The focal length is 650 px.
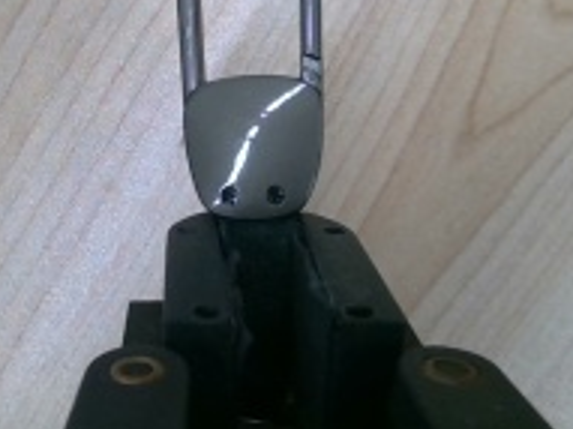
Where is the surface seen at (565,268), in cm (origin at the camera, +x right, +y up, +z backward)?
(5.6, -1.1, -14.1)

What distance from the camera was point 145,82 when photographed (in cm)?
13.7

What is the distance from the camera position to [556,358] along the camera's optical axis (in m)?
0.142

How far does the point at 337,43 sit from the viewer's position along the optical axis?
138mm

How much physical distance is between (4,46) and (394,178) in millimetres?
88

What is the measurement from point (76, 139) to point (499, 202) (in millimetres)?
89

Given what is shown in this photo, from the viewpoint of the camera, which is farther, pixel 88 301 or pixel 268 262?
pixel 88 301

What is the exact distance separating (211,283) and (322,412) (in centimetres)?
2.2

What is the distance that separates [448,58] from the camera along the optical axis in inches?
5.46

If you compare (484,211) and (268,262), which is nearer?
(268,262)

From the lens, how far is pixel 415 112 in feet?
0.456

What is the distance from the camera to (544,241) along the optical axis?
0.141 m

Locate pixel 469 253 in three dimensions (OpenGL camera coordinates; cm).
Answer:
(3.7, -0.8, -14.1)

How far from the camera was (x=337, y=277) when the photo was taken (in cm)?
8.8

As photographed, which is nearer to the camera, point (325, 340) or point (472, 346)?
point (325, 340)

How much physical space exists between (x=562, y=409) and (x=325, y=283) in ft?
0.270

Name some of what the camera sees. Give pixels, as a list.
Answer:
- metal carabiner clip (250, 97)

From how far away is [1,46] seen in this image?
135 mm
